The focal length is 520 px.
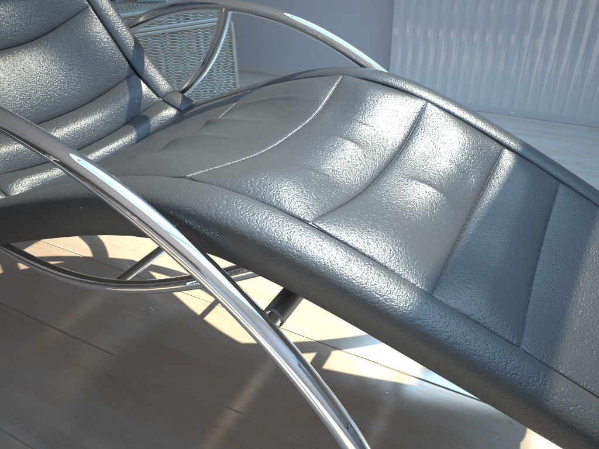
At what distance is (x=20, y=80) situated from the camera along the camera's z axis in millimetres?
1218

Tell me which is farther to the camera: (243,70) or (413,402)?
(243,70)

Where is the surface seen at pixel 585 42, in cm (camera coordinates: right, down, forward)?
(117, -75, 213)

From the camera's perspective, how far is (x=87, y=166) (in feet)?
2.17

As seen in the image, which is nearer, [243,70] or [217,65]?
[217,65]

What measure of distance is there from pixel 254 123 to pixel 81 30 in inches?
25.6

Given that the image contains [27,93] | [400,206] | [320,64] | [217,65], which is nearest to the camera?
[400,206]

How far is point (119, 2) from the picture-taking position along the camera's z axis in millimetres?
2315

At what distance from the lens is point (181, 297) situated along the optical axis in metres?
1.36

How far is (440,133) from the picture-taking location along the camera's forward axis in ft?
3.31

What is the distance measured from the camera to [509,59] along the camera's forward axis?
2290mm

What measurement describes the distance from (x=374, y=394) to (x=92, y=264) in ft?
2.94

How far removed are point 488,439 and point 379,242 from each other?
1.78 feet

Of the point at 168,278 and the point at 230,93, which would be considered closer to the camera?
the point at 168,278

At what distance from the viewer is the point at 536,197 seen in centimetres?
95

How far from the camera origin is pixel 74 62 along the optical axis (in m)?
1.33

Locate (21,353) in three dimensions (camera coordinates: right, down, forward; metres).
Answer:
(-0.65, 0.30, 1.21)

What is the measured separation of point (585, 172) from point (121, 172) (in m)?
1.72

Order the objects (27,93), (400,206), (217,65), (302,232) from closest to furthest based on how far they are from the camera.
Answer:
1. (302,232)
2. (400,206)
3. (27,93)
4. (217,65)

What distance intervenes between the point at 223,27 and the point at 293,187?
0.78 meters

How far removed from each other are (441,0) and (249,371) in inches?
75.3

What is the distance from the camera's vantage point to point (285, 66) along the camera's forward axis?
118 inches

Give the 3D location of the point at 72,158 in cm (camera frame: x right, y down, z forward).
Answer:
(-29, -8, 66)
